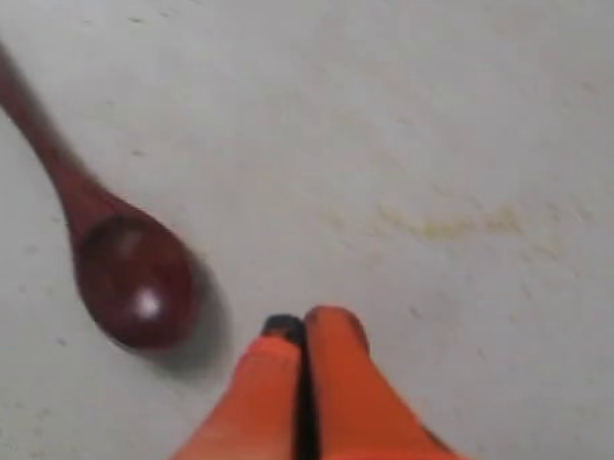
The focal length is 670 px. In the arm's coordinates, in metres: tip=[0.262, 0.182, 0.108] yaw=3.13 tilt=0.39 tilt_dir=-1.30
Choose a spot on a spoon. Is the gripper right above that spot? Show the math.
Spoon: pixel (133, 266)
Where the gripper would land: (335, 283)
Error right in the image: about -0.067 m
Error up in the image: about 0.006 m
Image right, in the arm's axes = (cos(yaw), sin(yaw)) = (cos(3.13), sin(3.13)) = (-1.000, 0.012)
Image up, in the arm's axes = (-sin(yaw), cos(yaw)) = (-0.012, -1.000)
Move = error right * image right + error up * image up = -0.067 * (-1.000, 0.012) + 0.006 * (-0.012, -1.000) = (0.067, -0.007) m
Goal = tip + move = (0.262, 0.182) + (0.067, -0.007) = (0.329, 0.175) m
Distance to move = sqrt(0.067^2 + (-0.007)^2) = 0.067 m
Lined up (within 0.02 m)? 0.067 >= 0.02, so no
